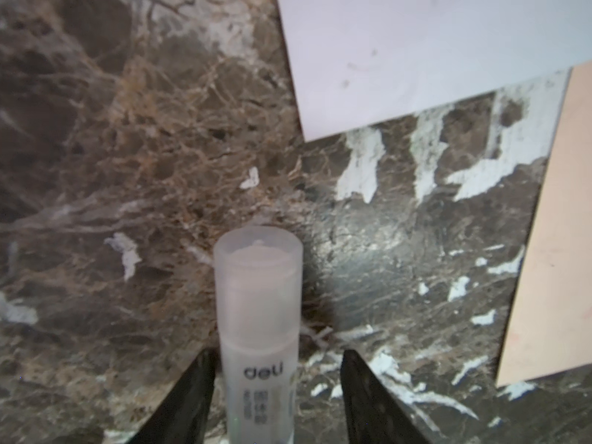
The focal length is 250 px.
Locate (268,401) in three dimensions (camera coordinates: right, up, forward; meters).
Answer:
(-0.009, -0.052, 0.077)

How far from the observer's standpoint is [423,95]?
7.8cm

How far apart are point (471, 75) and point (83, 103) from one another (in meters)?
0.111

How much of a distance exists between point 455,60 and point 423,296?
0.078 m

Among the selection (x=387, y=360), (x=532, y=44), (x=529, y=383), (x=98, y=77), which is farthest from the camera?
(x=529, y=383)

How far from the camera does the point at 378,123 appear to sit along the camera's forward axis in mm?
80

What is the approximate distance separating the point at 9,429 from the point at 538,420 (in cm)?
25.4

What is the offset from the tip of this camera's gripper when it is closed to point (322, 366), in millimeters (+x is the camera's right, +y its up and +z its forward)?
(19, -6, 13)

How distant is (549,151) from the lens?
0.096 metres

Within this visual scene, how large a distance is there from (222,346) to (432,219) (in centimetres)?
8.3

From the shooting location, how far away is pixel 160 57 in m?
0.062

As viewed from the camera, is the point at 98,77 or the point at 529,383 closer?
the point at 98,77

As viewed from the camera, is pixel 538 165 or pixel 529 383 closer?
pixel 538 165

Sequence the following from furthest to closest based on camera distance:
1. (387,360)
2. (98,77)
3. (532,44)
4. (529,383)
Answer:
(529,383) > (387,360) > (532,44) > (98,77)

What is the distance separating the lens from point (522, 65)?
0.083 meters

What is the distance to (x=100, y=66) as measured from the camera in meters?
0.060

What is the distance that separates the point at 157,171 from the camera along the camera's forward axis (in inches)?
2.77

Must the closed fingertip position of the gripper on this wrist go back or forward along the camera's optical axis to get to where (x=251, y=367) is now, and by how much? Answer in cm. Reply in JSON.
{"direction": "back", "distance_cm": 2.2}

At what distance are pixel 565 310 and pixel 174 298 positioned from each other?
0.168m

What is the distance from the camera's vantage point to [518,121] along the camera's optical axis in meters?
0.090

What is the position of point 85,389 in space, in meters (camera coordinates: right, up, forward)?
(-0.079, -0.059, 0.087)

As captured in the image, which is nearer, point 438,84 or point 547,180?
point 438,84

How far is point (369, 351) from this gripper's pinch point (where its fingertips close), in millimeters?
42

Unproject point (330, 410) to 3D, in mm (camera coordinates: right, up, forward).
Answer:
(15, -81, 116)

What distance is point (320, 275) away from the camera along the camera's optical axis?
3.65 inches

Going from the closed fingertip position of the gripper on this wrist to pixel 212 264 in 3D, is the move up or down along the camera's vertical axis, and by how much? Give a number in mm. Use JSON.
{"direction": "up", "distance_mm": 37}
